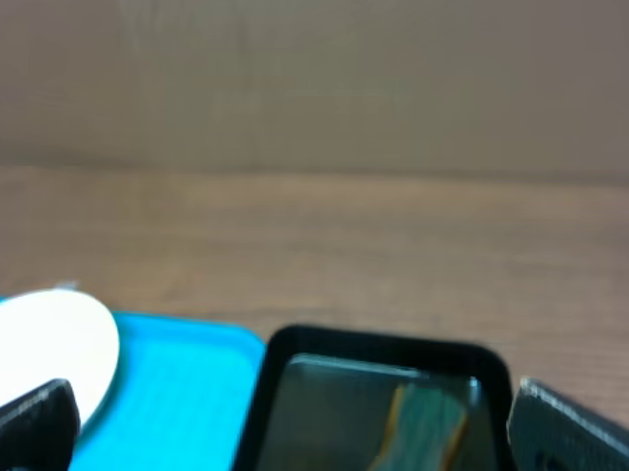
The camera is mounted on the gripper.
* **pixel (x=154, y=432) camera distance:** 347 millimeters.
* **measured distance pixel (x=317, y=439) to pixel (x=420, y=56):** 432 millimeters.
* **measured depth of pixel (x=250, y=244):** 537 millimeters.
